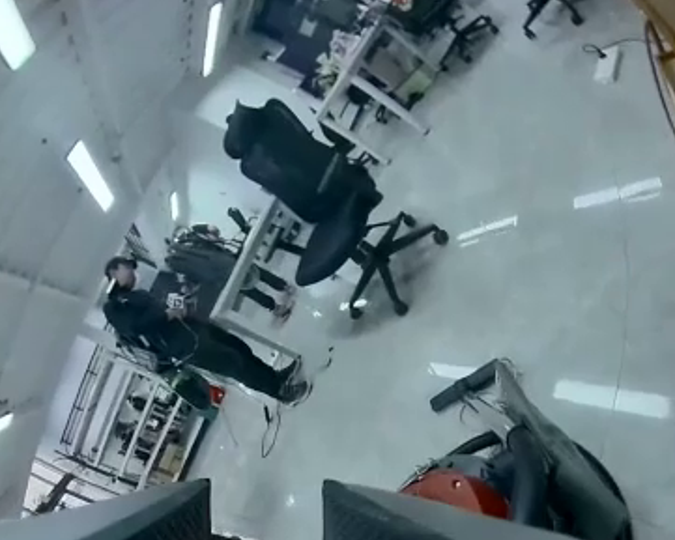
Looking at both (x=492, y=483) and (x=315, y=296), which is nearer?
(x=492, y=483)

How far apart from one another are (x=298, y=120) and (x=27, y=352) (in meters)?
3.91

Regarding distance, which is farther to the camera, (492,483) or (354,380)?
(354,380)

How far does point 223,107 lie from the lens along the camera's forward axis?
13.442 ft

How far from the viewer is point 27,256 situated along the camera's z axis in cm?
188.5

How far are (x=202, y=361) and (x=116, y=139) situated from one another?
2.99 m

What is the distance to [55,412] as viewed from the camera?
2.70 meters

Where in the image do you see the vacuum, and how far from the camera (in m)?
(473,492), 0.284 m

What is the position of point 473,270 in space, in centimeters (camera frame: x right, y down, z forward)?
(53.8, -1.6, 113.8)

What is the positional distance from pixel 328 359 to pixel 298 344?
60.5 centimetres

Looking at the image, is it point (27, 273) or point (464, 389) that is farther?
point (27, 273)

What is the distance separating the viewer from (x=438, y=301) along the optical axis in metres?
1.22

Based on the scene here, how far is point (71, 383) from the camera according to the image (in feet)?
9.86

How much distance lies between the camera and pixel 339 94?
220.7 cm

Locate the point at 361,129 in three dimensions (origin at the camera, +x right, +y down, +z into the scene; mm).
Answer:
(419, -2136, 4432)

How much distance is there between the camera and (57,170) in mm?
2026

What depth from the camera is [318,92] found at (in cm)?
237.3

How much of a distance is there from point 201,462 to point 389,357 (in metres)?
3.29
